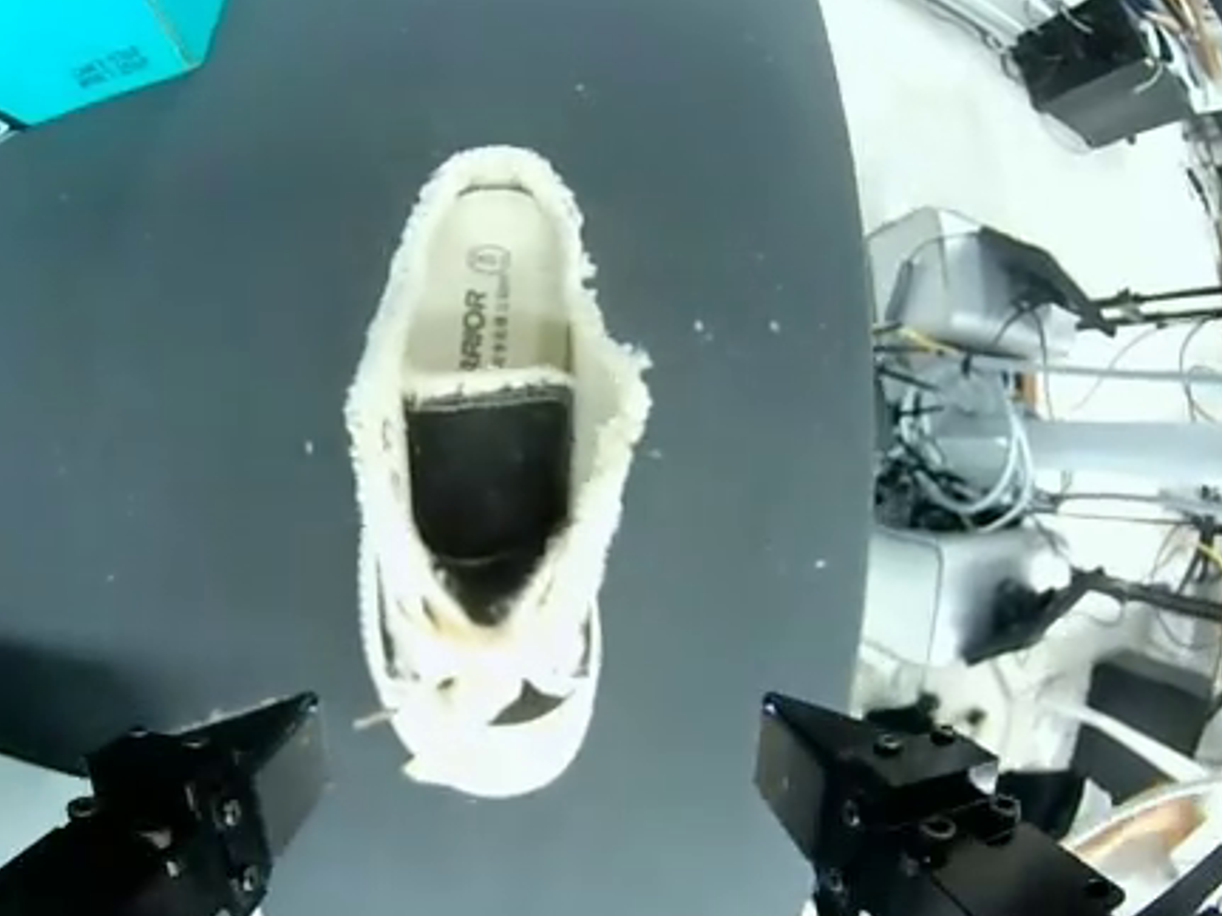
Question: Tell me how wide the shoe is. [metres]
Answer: 0.077 m

